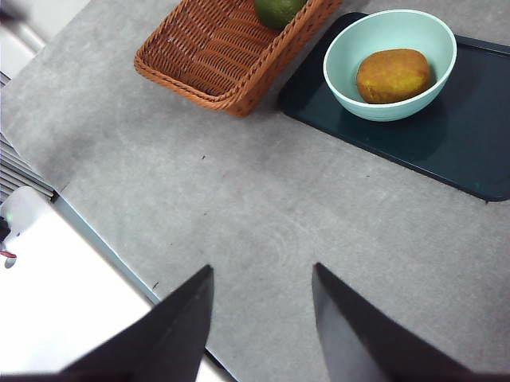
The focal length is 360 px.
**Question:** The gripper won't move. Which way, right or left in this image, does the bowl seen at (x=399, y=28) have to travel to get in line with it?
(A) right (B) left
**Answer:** B

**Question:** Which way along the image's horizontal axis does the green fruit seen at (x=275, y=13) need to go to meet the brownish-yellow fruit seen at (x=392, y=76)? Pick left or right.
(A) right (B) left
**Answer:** A

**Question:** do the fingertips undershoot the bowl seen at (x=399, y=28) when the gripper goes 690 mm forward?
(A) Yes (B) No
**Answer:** B

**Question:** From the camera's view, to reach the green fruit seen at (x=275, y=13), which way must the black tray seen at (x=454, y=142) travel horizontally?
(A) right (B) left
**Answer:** B

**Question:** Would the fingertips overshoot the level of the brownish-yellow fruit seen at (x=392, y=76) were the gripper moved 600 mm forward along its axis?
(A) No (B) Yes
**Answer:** B

